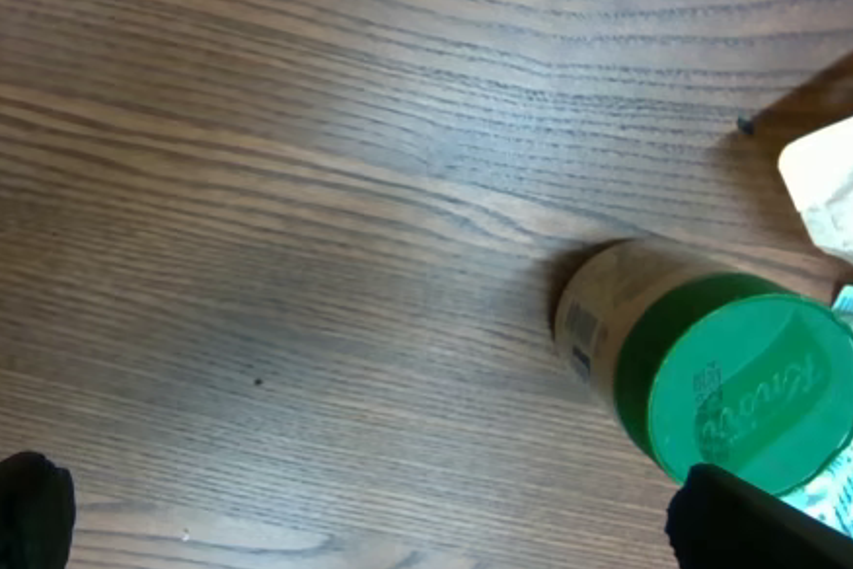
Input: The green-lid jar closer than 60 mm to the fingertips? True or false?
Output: false
